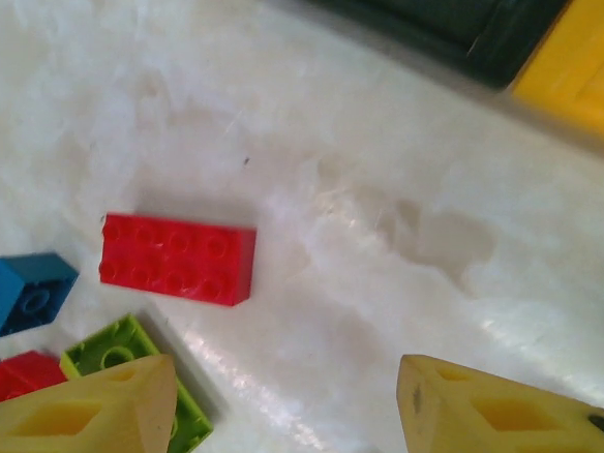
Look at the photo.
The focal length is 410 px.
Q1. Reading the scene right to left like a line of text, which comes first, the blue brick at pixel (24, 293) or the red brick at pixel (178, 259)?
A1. the red brick

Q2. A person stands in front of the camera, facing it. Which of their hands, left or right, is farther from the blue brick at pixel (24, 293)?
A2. left

